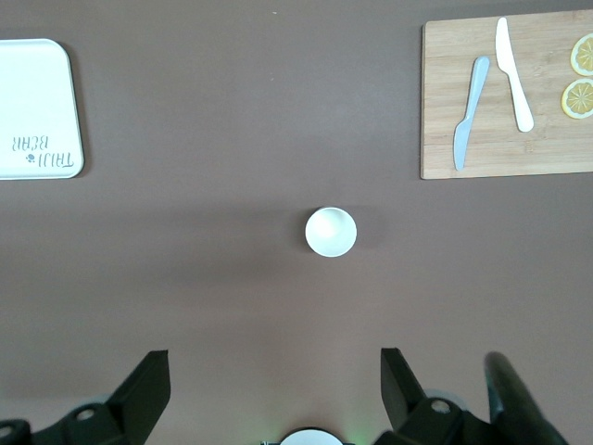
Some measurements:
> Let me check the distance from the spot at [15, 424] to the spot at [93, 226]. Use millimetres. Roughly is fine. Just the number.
612
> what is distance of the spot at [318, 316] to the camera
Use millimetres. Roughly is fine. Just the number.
653
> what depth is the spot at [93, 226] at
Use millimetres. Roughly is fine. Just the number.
637
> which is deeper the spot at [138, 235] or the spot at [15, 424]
spot at [138, 235]
